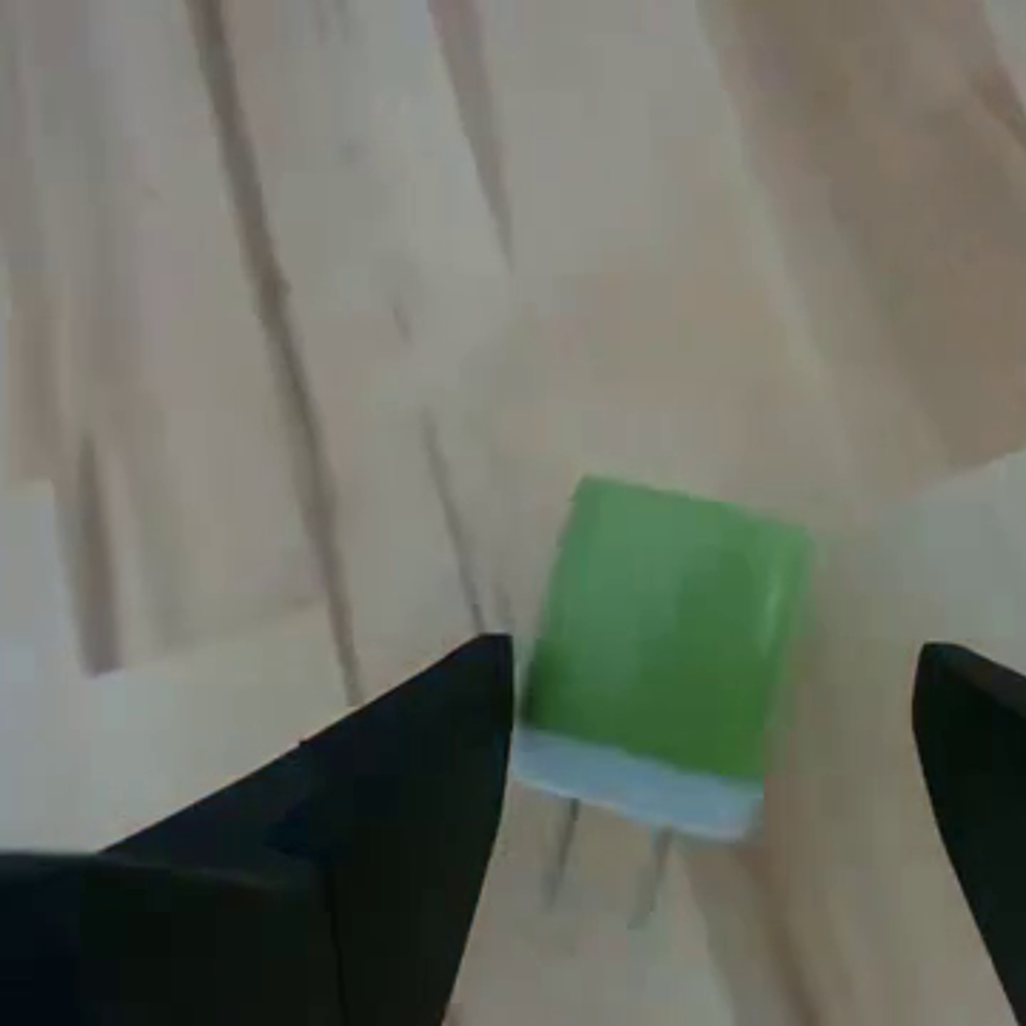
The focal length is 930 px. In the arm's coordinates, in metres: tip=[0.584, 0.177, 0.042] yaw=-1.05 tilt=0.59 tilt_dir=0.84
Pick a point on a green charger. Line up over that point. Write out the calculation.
Green charger: at (662, 654)
Spot straight below the gripper: (719, 683)
Gap right in the picture ≈ -0.005 m
Gap up in the picture ≈ 0.003 m
Picture right, in the arm's axes = (cos(yaw), sin(yaw)) = (cos(-1.05), sin(-1.05)) = (0.498, -0.867)
Picture up, in the arm's axes = (-sin(yaw), cos(yaw)) = (0.867, 0.498)
Move = gap right * picture right + gap up * picture up = -0.005 * (0.498, -0.867) + 0.003 * (0.867, 0.498) = (0.000, 0.006) m
New position = tip + move = (0.584, 0.177) + (0.000, 0.006) = (0.584, 0.183) m
Distance to move = sqrt(0.000^2 + 0.006^2) = 0.006 m
Lined up to begin with (within 0.02 m)? 0.006 < 0.02, so yes
